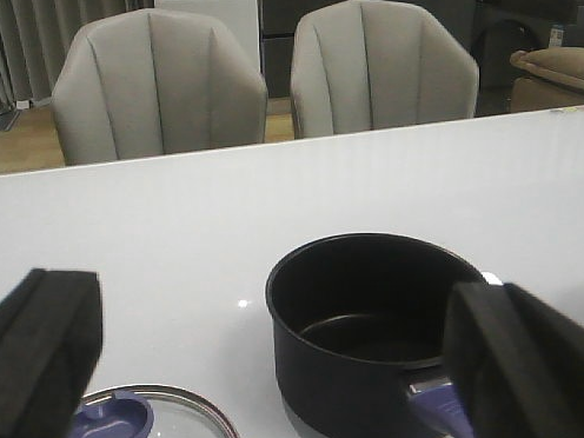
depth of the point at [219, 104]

Roughly 128.3 centimeters.

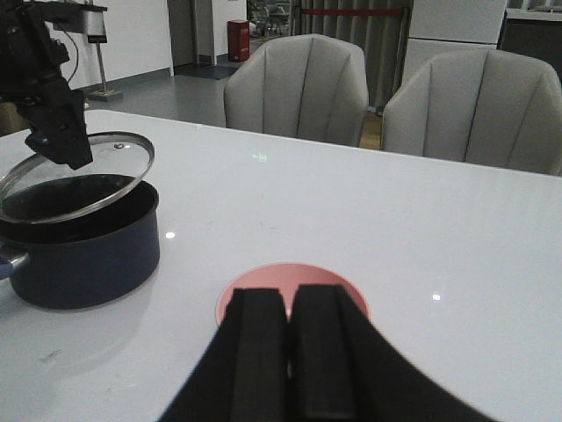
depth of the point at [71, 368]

Roughly 38.8 centimeters.

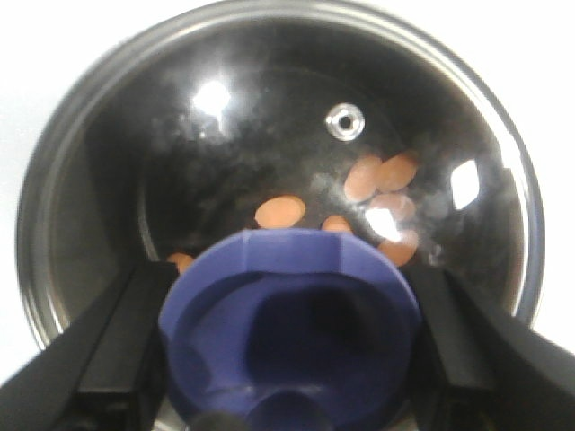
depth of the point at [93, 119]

Roughly 14.5 centimeters.

